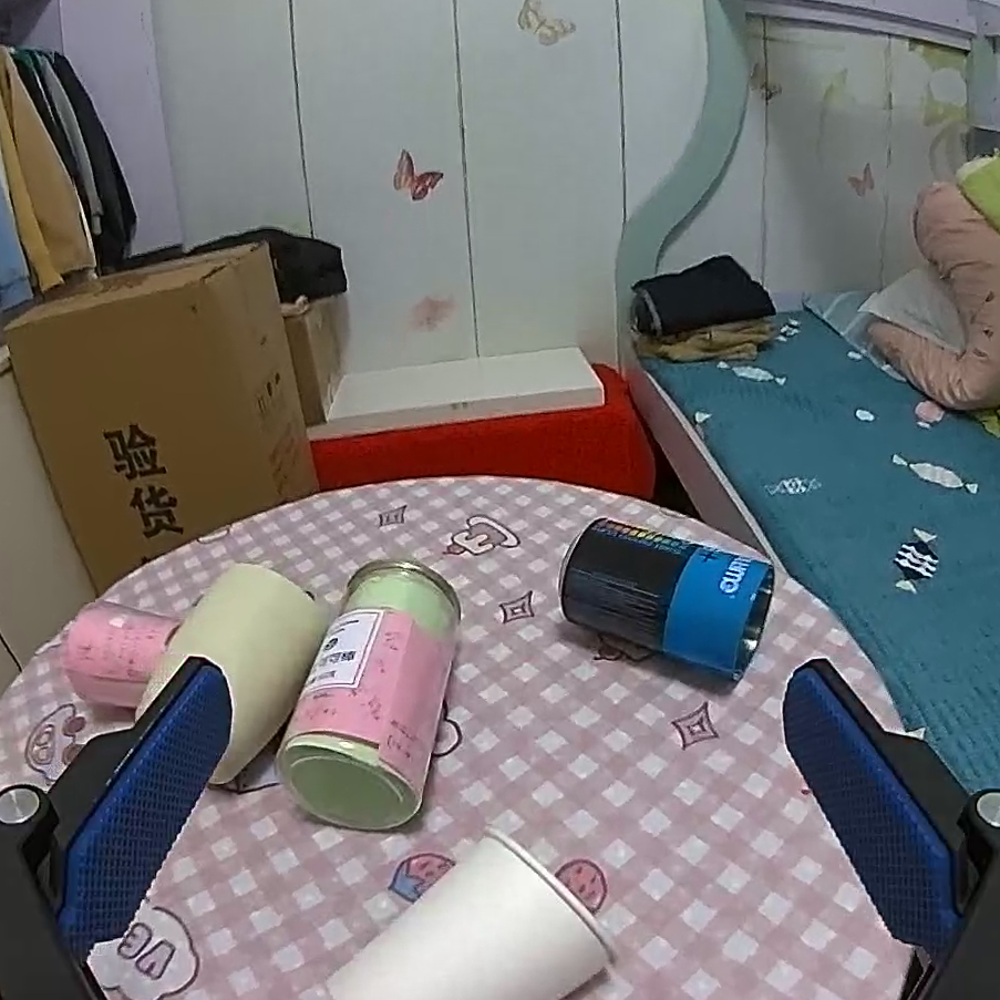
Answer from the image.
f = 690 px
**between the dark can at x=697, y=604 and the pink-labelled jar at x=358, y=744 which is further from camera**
The dark can is deeper.

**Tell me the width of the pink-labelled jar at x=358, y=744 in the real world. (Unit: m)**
Looks like 0.065 m.

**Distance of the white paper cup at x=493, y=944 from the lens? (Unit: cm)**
The white paper cup at x=493, y=944 sits about 18.7 cm away.

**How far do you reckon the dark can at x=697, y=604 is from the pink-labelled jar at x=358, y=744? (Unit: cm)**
Best guess: 18.2 cm.

